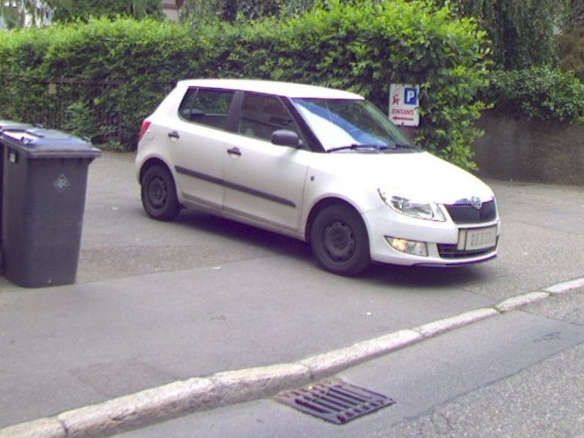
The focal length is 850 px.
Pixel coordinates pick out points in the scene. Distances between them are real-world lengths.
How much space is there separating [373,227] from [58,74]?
39.1 ft

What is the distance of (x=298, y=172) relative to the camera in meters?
7.43

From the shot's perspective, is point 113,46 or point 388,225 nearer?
point 388,225

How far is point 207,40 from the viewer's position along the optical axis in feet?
42.3

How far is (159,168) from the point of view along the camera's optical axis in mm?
8760

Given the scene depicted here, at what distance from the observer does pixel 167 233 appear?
26.1ft

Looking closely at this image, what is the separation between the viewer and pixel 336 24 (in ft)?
36.5

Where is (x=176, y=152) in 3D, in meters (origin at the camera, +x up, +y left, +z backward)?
(0.65, 1.18, -8.53)

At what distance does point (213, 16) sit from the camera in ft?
46.8

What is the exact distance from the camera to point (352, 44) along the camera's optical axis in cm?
1100

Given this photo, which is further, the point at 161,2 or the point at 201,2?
the point at 161,2

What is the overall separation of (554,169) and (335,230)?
891 centimetres

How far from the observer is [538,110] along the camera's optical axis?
48.3 feet

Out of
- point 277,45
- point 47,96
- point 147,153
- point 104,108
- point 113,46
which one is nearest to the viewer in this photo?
point 147,153

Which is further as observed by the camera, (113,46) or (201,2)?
(113,46)

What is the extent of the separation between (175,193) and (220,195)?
2.45ft

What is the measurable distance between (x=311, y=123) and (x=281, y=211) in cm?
80

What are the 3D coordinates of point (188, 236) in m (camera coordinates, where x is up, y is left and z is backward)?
(-0.15, 0.97, -7.95)

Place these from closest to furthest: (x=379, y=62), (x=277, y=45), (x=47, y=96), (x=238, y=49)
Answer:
(x=379, y=62), (x=277, y=45), (x=238, y=49), (x=47, y=96)

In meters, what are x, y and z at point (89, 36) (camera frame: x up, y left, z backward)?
(3.33, 3.87, -15.66)

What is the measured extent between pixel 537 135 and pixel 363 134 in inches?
305

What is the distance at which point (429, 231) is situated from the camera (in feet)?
22.5

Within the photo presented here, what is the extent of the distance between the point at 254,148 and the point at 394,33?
3.62 metres
